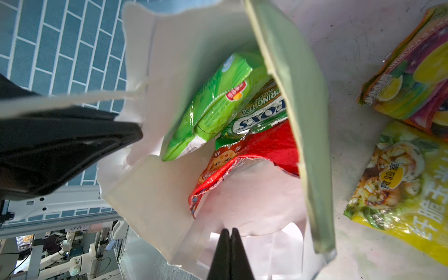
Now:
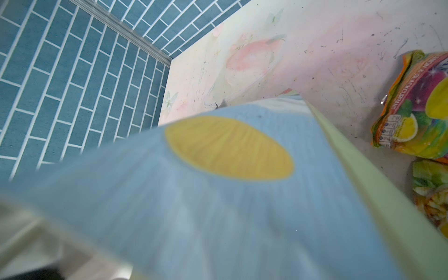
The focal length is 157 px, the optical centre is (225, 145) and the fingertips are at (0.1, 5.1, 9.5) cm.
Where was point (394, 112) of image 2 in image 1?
[388, 72]
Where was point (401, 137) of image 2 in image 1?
[383, 97]
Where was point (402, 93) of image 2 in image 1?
[404, 52]
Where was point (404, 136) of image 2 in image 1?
[385, 96]
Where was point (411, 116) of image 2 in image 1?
[400, 77]
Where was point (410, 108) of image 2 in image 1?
[403, 69]
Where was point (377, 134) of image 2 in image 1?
[366, 92]
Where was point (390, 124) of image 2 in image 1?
[380, 83]
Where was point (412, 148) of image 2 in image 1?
[387, 108]
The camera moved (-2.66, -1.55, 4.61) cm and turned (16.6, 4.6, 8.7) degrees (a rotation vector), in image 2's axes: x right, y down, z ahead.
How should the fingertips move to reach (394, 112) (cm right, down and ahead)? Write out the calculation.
Same point in image 1: (388, 72)
Lens distortion: small
Without the rotation = (388, 72) rotated by (-16.6, -4.6, -8.7) degrees = (343, 106)
Disparity in x = 343 - 394 = -51 px
Pixels from centre = 343 - 225 = 118 px
Depth = (focal length * move right - pixels from centre * move ahead) / disparity = (157 * (-2.66) - 118 * 4.61) / (-51) = (-417.62 - 543.98) / (-51) = -961.6 / (-51) = 18.9 cm
Right of the camera: about 20.3 cm
Down from the camera: about -3.7 cm
Offset = (right, down, depth) - fingertips = (20.3, -3.7, 18.9) - (0.1, 5.1, 9.5) = (20.2, -8.8, 9.4) cm
Between the fingers? no
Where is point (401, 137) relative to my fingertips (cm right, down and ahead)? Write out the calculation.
Same point in image 1: (383, 97)
Lens distortion: small
Without the rotation = (383, 97) rotated by (-16.6, -4.6, -8.7) degrees = (347, 126)
Disparity in x = 347 - 401 = -54 px
Pixels from centre = 347 - 225 = 122 px
Depth = (focal length * move right - pixels from centre * move ahead) / disparity = (157 * (-2.66) - 122 * 4.61) / (-54) = (-417.62 - 562.42) / (-54) = -980.04 / (-54) = 18.1 cm
Right of the camera = (x - centre x) * depth / focal length = (401 - 225) * 18.1 / 157 = 20.3 cm
Down from the camera = (y - centre y) * depth / focal length = (137 - 145) * 18.1 / 157 = -0.9 cm
Offset = (right, down, depth) - fingertips = (20.3, -0.9, 18.1) - (0.1, 5.1, 9.5) = (20.2, -6.0, 8.6) cm
Between the fingers? no
